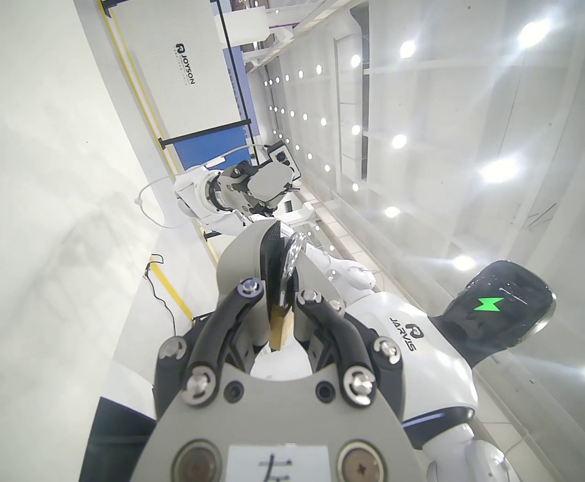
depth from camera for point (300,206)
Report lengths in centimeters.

701.6 cm

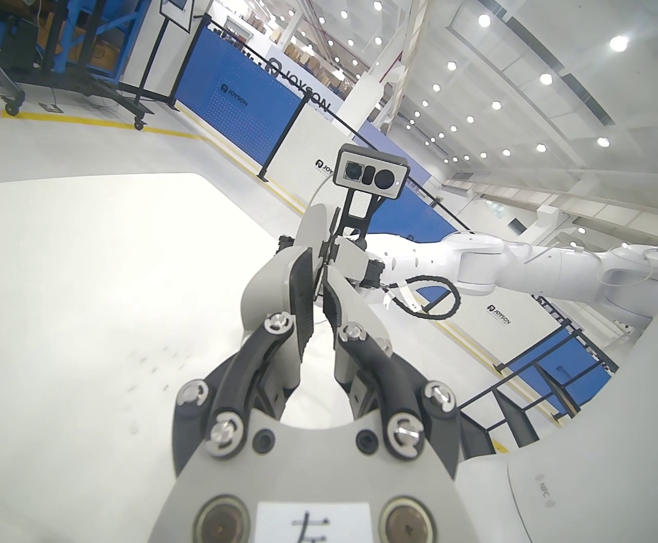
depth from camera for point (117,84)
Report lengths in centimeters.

246.5 cm

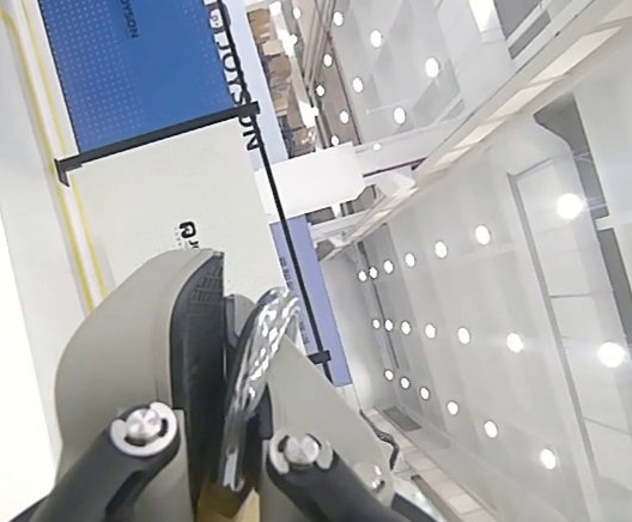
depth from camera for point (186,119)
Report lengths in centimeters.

323.2 cm

